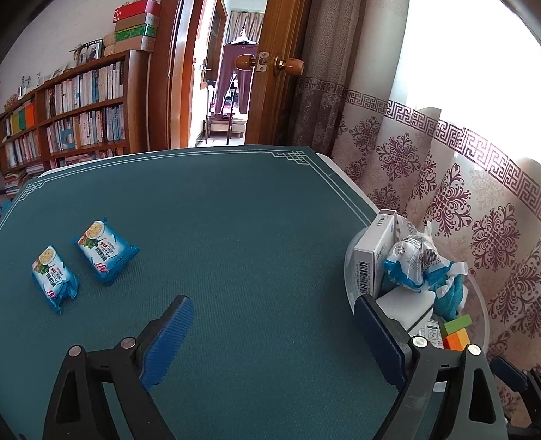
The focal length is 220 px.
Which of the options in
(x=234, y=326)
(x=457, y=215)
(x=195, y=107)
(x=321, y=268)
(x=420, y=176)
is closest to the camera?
(x=234, y=326)

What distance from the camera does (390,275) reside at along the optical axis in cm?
16.7

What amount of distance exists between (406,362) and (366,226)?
281mm

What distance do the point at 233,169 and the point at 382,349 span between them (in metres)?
0.366

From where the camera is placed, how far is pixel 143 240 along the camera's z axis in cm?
22.5

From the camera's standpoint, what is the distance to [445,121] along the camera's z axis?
0.311 m

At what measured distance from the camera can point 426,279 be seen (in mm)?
143

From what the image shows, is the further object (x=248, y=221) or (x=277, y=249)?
(x=248, y=221)

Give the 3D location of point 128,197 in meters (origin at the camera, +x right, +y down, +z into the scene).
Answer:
(-0.218, -0.038, 0.283)

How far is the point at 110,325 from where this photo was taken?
0.139 meters

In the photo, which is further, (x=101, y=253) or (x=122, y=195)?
(x=122, y=195)

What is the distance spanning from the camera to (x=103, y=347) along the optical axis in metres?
0.121

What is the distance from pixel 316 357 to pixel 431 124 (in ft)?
1.948

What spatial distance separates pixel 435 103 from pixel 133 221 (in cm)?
68.2

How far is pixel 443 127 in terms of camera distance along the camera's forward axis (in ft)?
1.052

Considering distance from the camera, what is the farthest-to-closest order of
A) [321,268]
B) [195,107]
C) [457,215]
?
[195,107] > [457,215] > [321,268]

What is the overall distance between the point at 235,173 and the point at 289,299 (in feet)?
0.812

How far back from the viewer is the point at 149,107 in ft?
3.362

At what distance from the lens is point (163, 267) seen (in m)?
0.202

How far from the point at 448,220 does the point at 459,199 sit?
43 millimetres

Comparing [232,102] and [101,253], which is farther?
[232,102]

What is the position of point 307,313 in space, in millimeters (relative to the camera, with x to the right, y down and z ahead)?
(35, 87, 188)

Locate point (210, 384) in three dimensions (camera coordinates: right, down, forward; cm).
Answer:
(-4.6, 12.2, 12.5)
